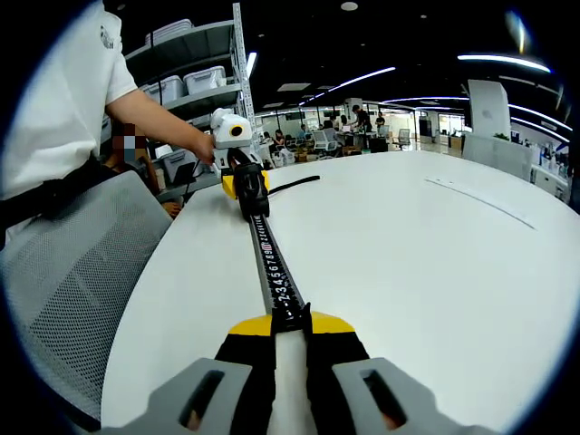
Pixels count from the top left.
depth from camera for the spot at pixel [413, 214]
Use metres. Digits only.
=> 0.235
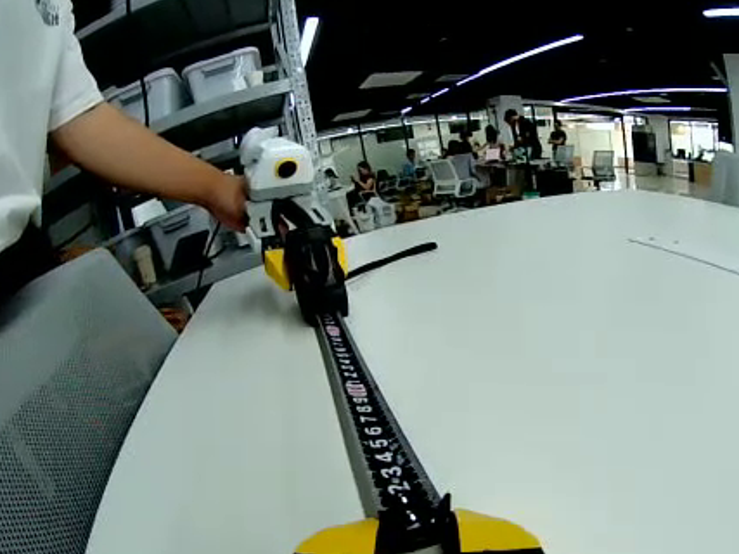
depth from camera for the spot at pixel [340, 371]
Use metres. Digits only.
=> 0.219
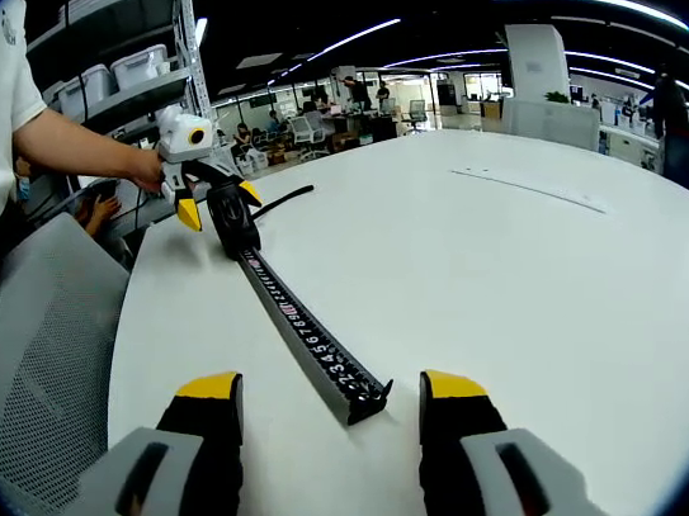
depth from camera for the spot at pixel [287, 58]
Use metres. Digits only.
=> 4.568
